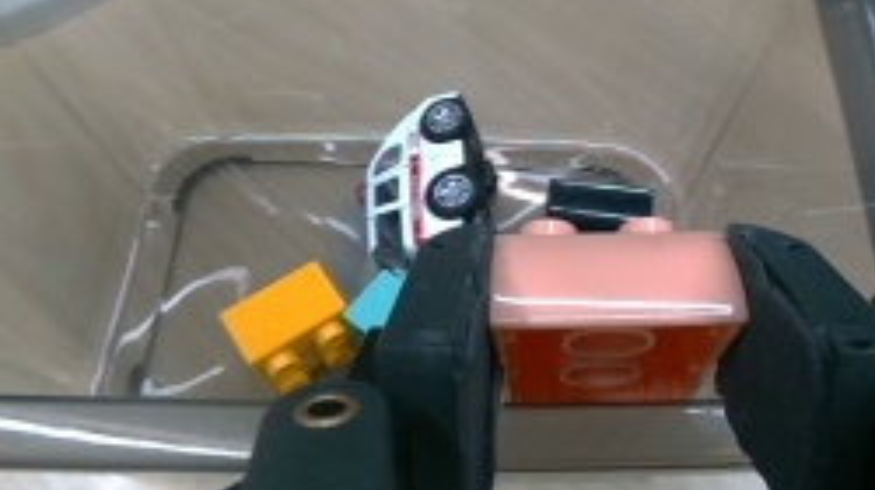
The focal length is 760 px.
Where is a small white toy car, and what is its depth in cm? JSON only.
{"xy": [428, 173], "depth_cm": 23.5}
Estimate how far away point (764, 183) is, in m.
0.22
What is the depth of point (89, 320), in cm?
25.3
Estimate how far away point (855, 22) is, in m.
0.17
